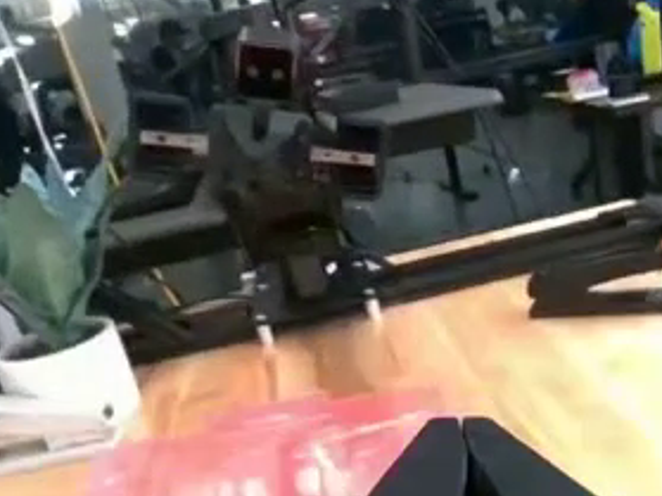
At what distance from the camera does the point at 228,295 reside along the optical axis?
860 millimetres

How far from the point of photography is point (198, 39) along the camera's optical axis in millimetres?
590

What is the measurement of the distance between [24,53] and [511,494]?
3875mm

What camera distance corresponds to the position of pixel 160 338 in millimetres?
746

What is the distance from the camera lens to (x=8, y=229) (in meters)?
0.566

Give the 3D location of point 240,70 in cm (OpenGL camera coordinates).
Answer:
(-6.4, 12.8, -57.9)

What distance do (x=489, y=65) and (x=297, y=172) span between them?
10.591ft

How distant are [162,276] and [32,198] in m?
0.561

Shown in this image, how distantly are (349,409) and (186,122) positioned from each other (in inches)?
9.41

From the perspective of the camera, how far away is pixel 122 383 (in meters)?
0.633

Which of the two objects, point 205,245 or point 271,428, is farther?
point 205,245

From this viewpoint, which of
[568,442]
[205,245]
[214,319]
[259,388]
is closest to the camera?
[568,442]

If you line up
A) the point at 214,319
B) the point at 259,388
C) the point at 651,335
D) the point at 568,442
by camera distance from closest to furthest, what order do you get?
the point at 568,442
the point at 651,335
the point at 259,388
the point at 214,319

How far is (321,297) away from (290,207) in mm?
91

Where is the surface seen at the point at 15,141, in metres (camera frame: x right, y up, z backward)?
(-1.425, 0.475, -3.666)

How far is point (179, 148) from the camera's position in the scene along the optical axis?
22.82 inches

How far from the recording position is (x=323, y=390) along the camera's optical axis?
593 millimetres

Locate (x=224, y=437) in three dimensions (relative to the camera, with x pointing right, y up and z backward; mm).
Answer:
(-77, -138, -555)

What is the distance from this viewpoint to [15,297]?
0.596 metres

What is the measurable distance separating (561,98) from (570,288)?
7.115ft

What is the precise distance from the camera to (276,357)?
686 millimetres

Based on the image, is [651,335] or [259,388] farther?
[259,388]

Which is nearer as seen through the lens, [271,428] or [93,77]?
[271,428]
